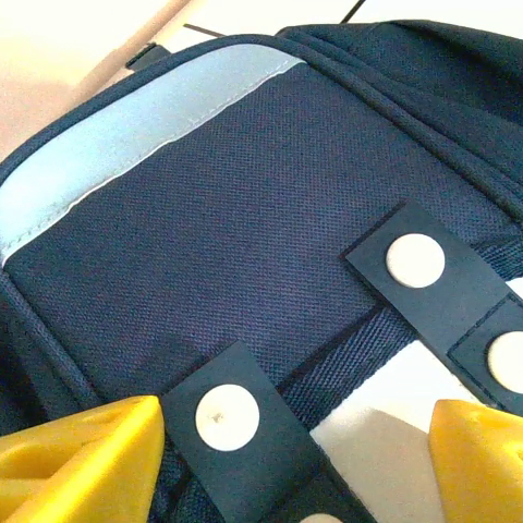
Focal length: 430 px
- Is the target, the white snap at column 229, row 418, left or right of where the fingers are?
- left
